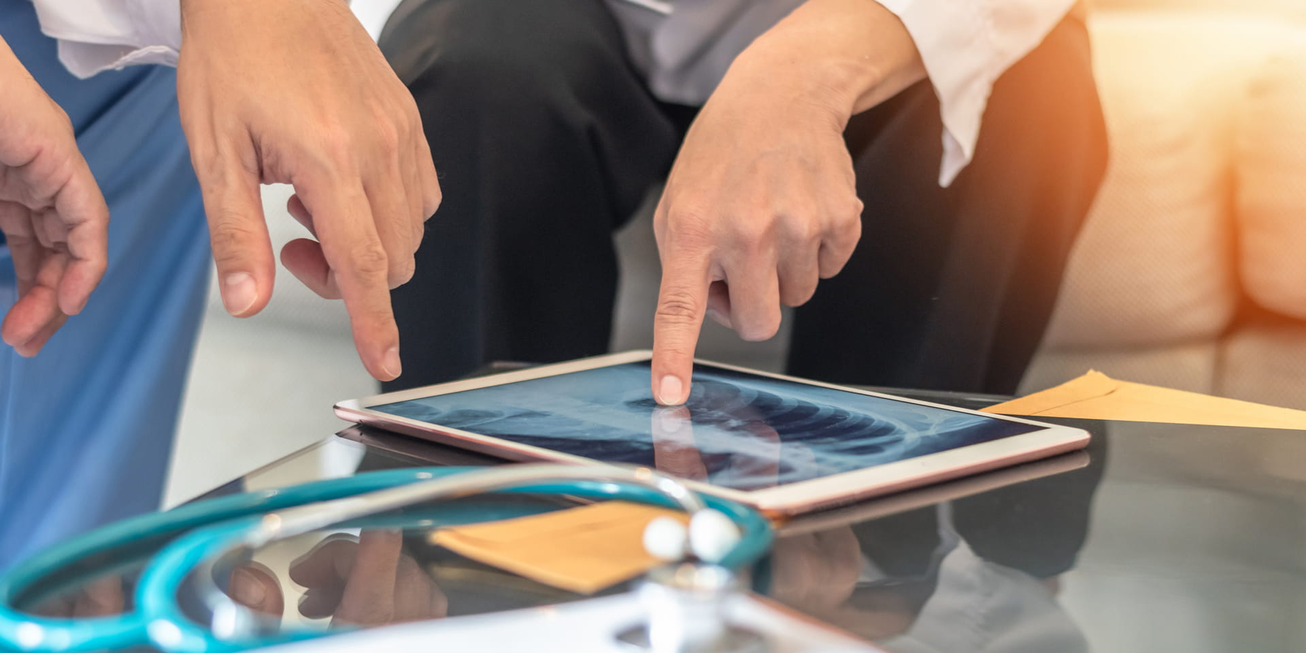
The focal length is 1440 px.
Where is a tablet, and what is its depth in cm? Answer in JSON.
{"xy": [717, 430], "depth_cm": 58.6}
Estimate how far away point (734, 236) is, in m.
0.752
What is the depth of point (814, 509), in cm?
49.1
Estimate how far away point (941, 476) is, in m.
0.526
